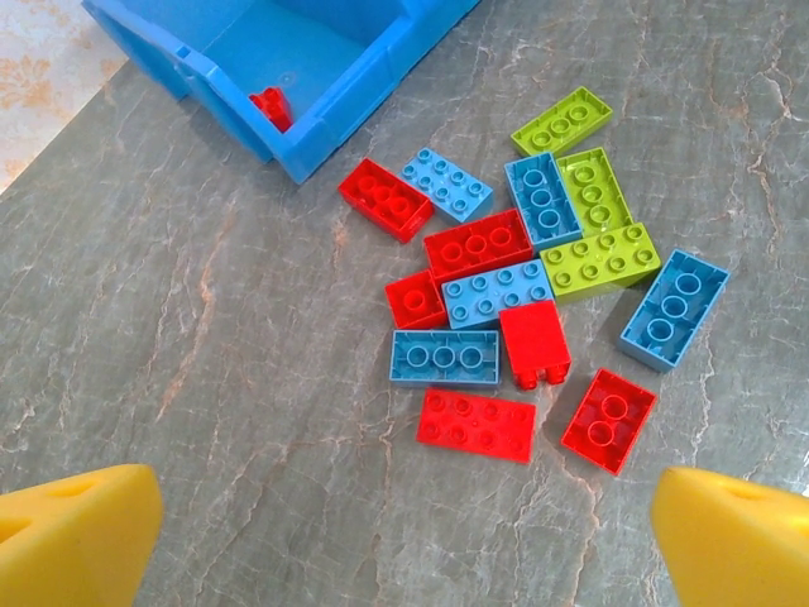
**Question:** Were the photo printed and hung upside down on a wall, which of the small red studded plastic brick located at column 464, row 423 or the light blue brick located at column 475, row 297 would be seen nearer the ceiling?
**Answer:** the small red studded plastic brick

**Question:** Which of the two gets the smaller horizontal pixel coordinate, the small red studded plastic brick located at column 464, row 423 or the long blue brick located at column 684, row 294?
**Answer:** the small red studded plastic brick

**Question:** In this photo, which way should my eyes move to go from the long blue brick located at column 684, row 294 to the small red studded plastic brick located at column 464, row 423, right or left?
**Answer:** left

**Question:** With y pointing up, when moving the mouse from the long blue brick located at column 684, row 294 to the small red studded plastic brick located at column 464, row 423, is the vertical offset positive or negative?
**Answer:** negative

